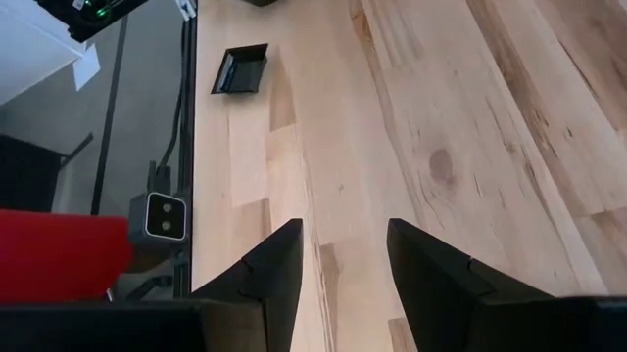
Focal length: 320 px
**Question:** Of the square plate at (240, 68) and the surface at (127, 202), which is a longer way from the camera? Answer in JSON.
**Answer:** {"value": "surface at (127, 202)"}

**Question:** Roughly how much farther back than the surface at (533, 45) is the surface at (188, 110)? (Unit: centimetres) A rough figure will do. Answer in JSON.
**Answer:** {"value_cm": 15}

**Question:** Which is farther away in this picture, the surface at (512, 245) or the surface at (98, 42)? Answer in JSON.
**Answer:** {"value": "surface at (98, 42)"}

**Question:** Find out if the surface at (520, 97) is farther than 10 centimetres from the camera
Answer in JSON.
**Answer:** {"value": true}

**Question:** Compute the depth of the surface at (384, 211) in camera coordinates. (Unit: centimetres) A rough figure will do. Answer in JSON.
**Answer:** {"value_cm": 25}

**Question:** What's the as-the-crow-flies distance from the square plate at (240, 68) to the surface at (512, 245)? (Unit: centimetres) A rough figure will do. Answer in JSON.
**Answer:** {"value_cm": 32}

